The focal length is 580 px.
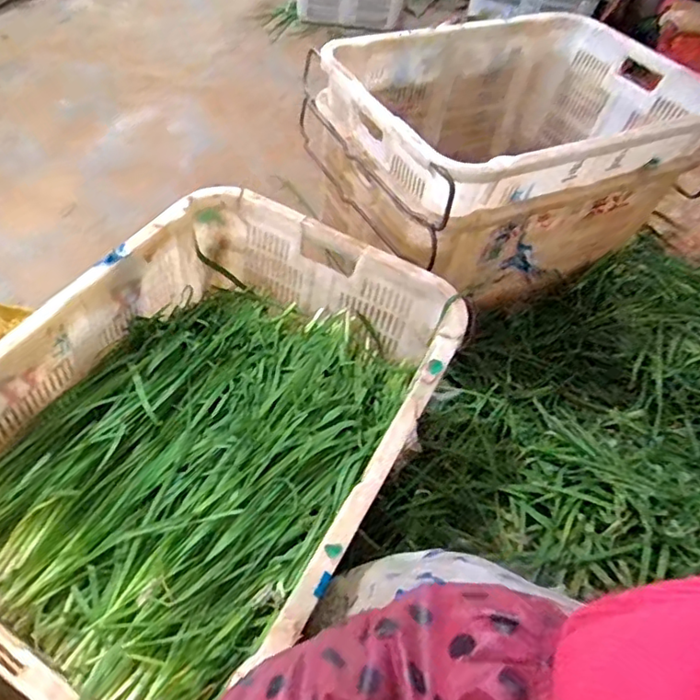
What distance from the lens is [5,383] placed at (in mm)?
676

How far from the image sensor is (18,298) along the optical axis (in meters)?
1.116

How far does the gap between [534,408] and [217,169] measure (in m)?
0.897

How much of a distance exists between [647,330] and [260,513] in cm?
80.3

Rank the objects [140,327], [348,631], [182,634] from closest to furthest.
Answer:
[348,631] → [182,634] → [140,327]

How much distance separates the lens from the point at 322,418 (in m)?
0.791

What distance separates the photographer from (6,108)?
1.368m

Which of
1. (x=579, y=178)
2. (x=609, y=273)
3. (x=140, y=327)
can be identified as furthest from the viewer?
(x=609, y=273)

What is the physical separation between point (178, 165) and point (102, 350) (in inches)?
26.47

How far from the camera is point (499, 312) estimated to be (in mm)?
1149

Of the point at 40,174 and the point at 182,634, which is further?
the point at 40,174

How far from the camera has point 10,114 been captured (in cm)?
133.8

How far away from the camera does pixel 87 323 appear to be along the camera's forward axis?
2.529ft

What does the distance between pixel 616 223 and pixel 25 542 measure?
3.662ft

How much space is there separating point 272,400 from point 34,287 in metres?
0.653

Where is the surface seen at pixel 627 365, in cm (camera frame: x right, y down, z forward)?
(49.2, 2.5, 112.0)

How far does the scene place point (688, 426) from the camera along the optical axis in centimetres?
107.9

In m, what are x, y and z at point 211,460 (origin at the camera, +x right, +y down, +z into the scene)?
(-0.184, 0.143, 0.749)

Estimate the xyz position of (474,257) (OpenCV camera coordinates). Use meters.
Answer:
(0.222, -0.173, 1.097)

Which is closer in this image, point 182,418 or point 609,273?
point 182,418

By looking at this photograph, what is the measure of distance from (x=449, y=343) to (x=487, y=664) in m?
0.545

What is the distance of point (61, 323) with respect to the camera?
2.389ft

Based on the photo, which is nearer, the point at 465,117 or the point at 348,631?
the point at 348,631
